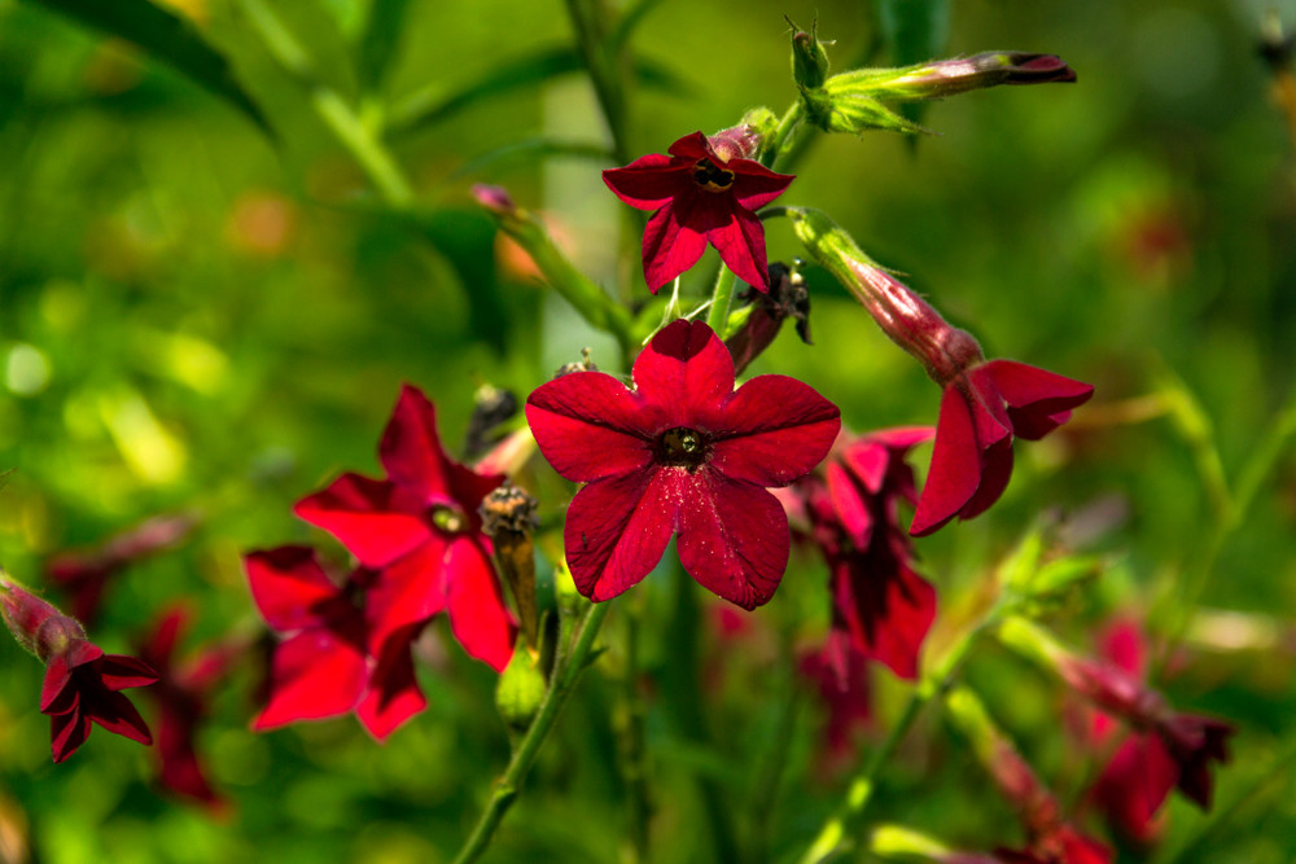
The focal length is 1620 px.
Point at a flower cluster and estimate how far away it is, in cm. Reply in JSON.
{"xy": [384, 586], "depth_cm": 23.8}
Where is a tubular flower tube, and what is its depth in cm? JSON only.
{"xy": [960, 380], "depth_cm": 20.7}
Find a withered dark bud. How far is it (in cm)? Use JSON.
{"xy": [515, 549], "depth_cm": 22.5}
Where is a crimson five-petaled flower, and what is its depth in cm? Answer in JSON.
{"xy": [679, 465], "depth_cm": 21.0}
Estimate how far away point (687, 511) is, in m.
0.205
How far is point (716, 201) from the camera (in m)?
0.202
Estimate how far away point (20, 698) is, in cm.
33.6
